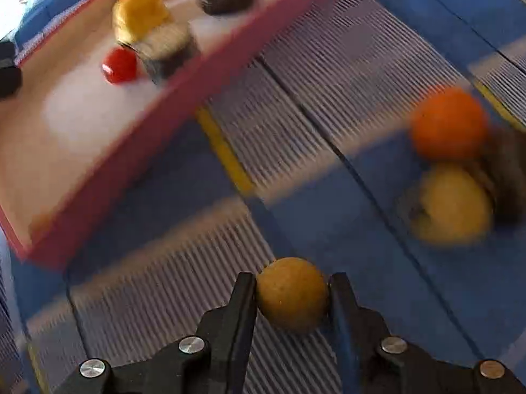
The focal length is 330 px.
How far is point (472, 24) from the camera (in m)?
0.20
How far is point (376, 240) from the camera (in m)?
0.14
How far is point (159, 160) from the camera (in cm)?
16.6
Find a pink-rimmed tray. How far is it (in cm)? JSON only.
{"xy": [55, 151], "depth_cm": 17.6}
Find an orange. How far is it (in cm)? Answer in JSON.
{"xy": [449, 122], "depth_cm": 13.2}
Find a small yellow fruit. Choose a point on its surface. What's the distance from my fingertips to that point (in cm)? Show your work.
Where the fingertips would meet: at (294, 284), depth ≈ 12.9 cm
Small yellow fruit: at (291, 287), depth ≈ 10.5 cm
Ahead = object depth - fingertip depth = 10.5 - 12.9 = -2.4 cm
Right of the fingertips ≈ -0.1 cm
Down from the fingertips ≈ -0.6 cm
Distance = sqrt(ahead^2 + right^2 + down^2) = sqrt((-2.4)^2 + (-0.1)^2 + (-0.6)^2) = 2.5 cm
